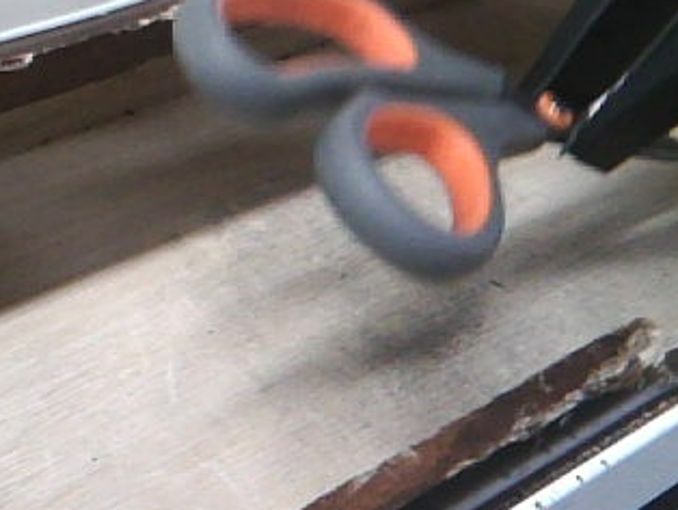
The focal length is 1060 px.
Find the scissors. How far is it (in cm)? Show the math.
Location: (409, 96)
Edge pixels: (184, 3), (501, 197)
Size in the image = sqrt((501 - 184)^2 + (197 - 3)^2) = 372 px
True size ≈ 8.0 cm
Depth = focal length * true size / size in the image = 1060 * 8.0 / 372 = 22.8 cm
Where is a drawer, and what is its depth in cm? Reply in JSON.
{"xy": [102, 381], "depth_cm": 29.5}
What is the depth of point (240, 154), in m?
0.37
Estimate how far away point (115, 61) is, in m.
0.26
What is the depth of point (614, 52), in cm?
26.6
